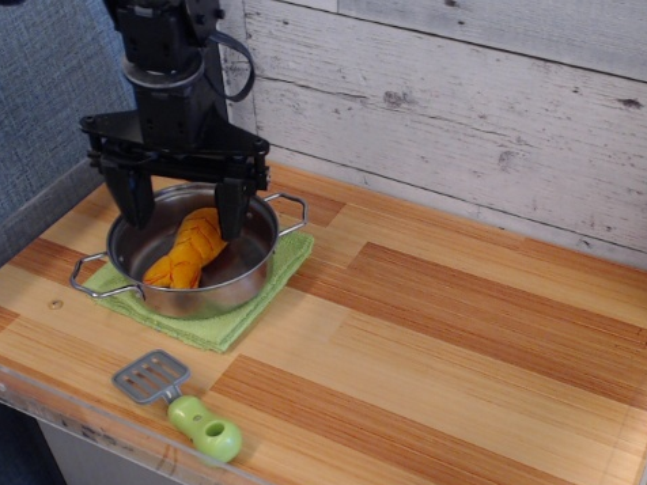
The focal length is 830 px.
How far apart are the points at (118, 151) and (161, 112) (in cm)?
4.7
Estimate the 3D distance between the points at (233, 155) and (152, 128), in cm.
4.5
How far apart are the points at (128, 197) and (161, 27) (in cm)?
11.5
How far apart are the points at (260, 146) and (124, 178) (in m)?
0.08
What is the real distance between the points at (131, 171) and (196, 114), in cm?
5.4
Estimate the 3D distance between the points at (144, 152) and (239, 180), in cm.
5.9
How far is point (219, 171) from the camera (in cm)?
45.7
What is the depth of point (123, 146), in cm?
45.5
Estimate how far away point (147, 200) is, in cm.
49.6
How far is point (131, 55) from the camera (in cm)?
39.8
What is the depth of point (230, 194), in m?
0.46
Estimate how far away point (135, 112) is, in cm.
45.5
